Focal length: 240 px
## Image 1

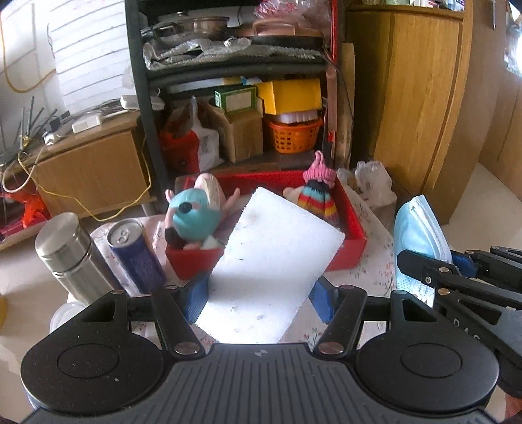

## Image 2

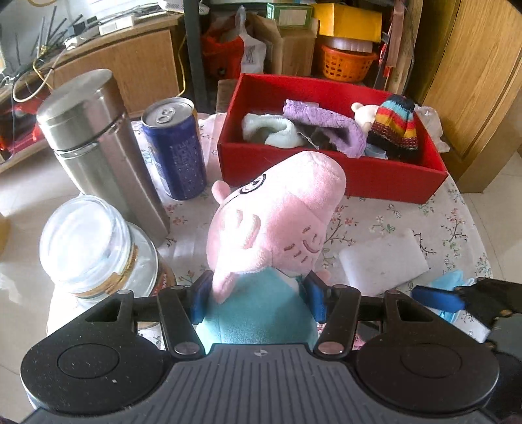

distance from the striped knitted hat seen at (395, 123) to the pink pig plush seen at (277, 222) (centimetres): 25.0
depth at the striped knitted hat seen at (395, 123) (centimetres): 26.4
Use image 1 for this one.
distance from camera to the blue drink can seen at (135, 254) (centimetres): 27.6
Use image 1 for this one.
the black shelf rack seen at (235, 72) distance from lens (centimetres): 56.1
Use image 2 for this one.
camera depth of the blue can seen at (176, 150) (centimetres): 21.3
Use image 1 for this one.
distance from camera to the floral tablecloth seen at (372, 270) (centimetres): 35.6
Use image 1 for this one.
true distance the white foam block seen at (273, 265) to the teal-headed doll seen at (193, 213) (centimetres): 20.3
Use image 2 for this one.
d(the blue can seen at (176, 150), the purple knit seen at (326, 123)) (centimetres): 15.3
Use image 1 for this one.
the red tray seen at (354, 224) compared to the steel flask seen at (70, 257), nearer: steel flask
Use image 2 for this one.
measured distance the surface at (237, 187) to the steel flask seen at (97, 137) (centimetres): 18.9
